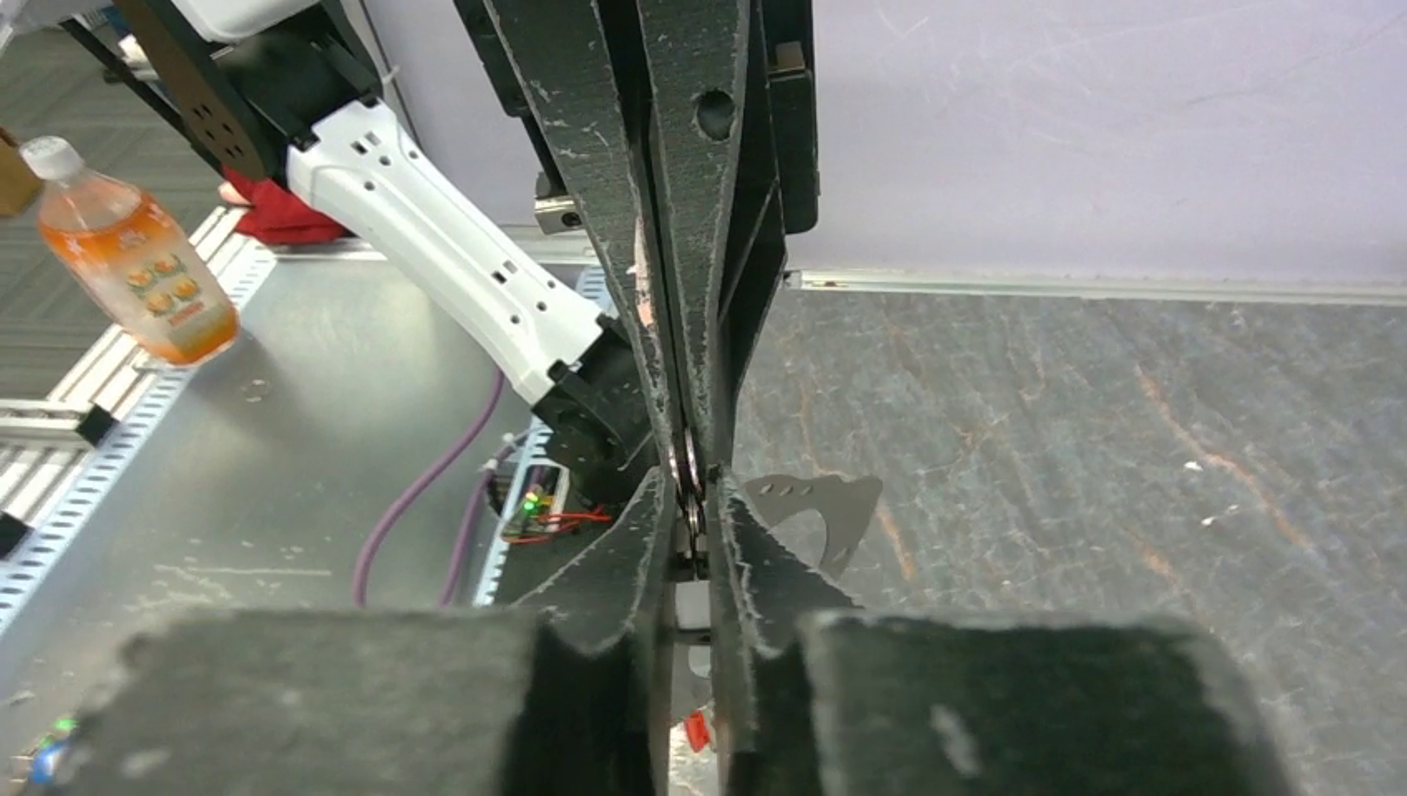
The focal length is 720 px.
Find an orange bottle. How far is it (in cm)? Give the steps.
Position in the image: (120, 241)
Endpoints: (81, 282), (165, 211)
Apparent size = √((165 − 81)² + (282 − 211)²) = 110 px
Physical size ≈ 8.5 cm
Distance = focal length × physical size ÷ apparent size = 720 × 8.5 ÷ 110 = 55.6 cm
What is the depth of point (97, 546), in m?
0.55
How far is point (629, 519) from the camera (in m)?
0.11
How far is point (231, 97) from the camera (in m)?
0.36
